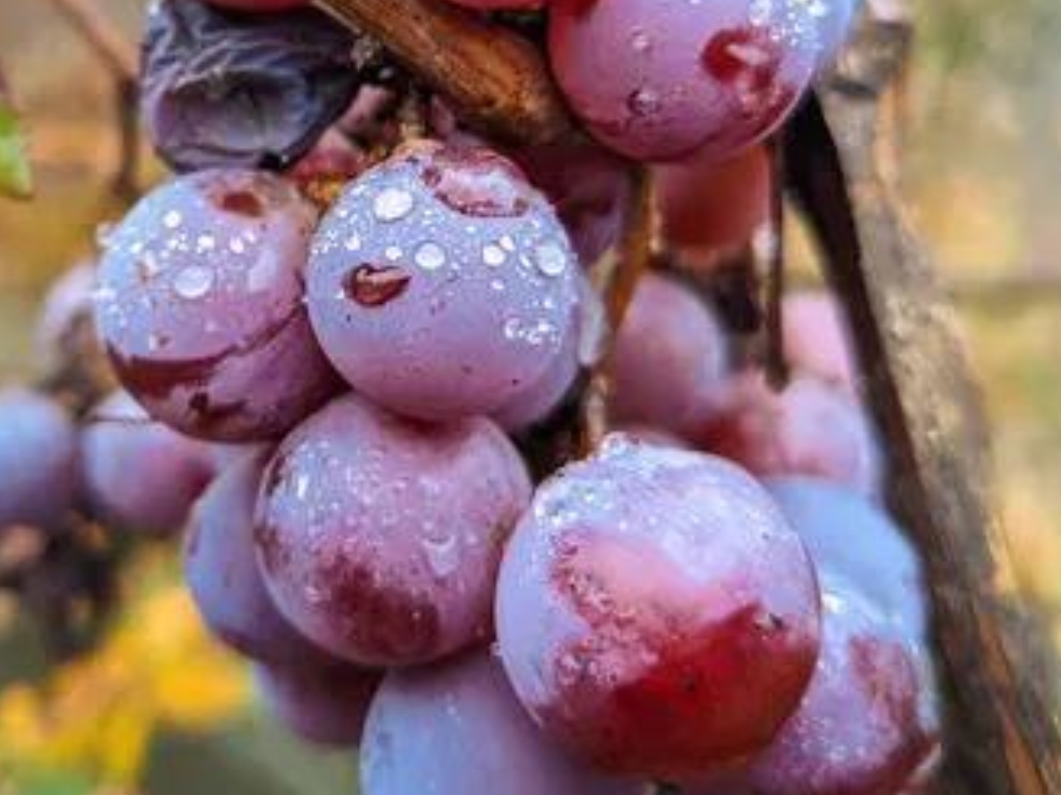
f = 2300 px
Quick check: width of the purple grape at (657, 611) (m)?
0.019 meters
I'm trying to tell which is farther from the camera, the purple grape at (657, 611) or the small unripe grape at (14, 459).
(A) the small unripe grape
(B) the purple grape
(A) the small unripe grape
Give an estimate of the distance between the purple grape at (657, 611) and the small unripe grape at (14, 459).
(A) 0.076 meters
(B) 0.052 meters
(A) 0.076 meters
